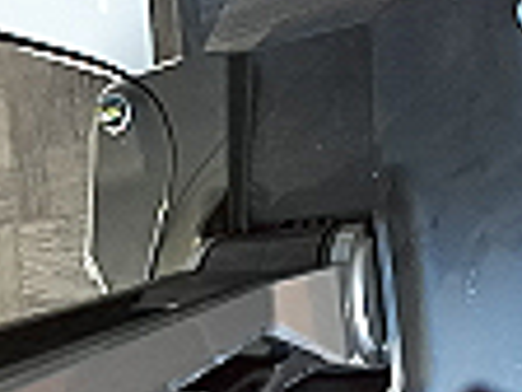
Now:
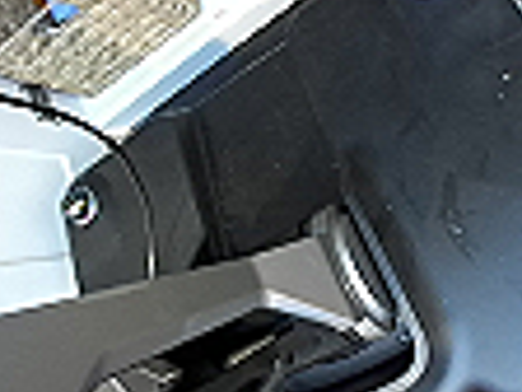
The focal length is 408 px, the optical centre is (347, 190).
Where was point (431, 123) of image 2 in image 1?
[487, 175]
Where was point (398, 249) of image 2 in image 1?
[408, 287]
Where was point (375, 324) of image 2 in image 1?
[363, 359]
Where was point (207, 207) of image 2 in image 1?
[236, 162]
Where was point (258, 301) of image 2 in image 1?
[268, 329]
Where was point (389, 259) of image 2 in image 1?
[396, 293]
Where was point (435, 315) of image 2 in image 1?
[421, 360]
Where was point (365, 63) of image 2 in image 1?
[444, 83]
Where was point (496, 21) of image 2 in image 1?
out of view
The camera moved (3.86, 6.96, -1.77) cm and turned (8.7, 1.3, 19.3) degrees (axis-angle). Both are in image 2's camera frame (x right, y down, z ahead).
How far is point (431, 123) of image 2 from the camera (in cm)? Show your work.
Match in image 1: (487, 175)
Lens distortion: small
Without the rotation = (487, 175) rotated by (-8.7, -1.3, -19.3) degrees = (474, 192)
Parallax in y = 192 − 123 = 69 px
Pixels from centre = 192 − 190 = 2 px
Depth = (focal length × move down − pixels from centre × move ahead) ÷ parallax = (408 × 6.96 − 2 × (-1.77)) ÷ 69 = (2839.68 − (-3.54)) ÷ 69 = 2843.22 ÷ 69 = 41.2 cm
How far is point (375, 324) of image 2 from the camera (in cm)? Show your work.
Match in image 1: (363, 359)
Lens distortion: small
Without the rotation = (363, 359) rotated by (-8.7, -1.3, -19.3) degrees = (425, 421)
Parallax in y = 421 − 324 = 97 px
Pixels from centre = 421 − 190 = 231 px
Depth = (focal length × move down − pixels from centre × move ahead) ÷ parallax = (408 × 6.96 − 231 × (-1.77)) ÷ 97 = (2839.68 − (-408.87)) ÷ 97 = 3248.55 ÷ 97 = 33.5 cm
